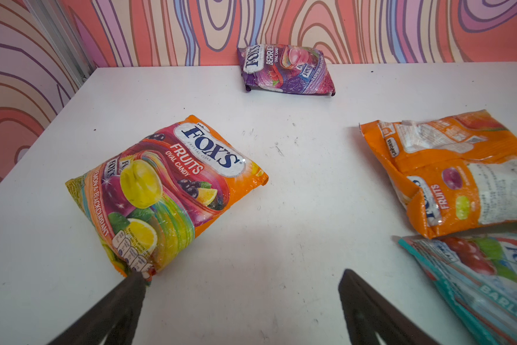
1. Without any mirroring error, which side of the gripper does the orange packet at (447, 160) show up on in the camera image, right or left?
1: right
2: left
1
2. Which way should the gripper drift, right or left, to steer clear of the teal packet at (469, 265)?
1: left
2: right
1
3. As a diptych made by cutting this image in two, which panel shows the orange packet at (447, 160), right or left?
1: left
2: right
2
